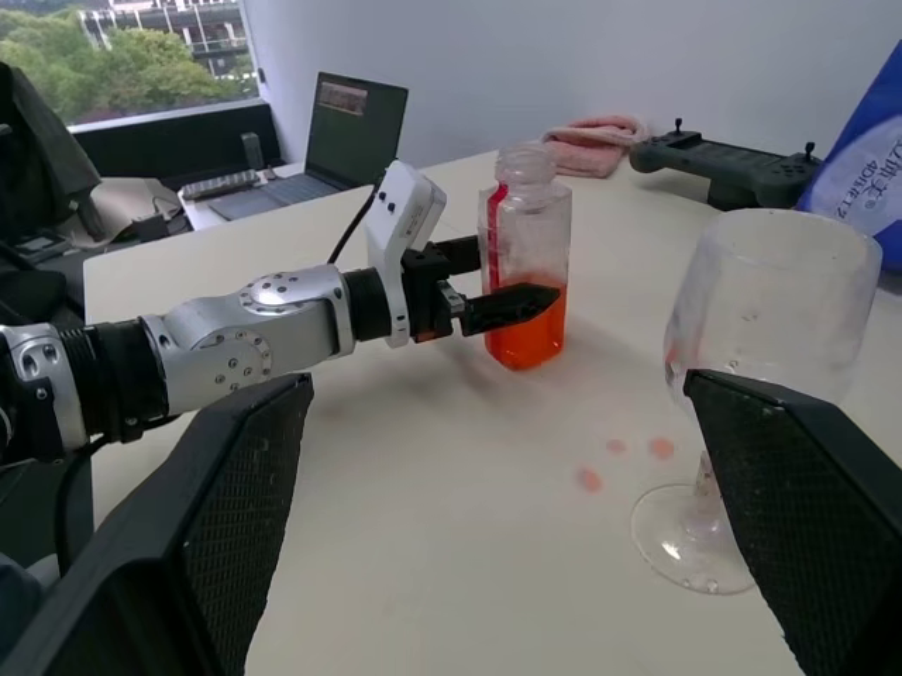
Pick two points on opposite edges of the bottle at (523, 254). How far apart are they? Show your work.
Physical size ≈ 16.7 cm
Edge pixels: (518, 369), (528, 144)
Size in the image = sqrt((528 - 518)^2 + (369 - 144)^2) = 225 px
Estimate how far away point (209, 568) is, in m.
0.062
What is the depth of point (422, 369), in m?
0.442
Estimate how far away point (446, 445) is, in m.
0.374
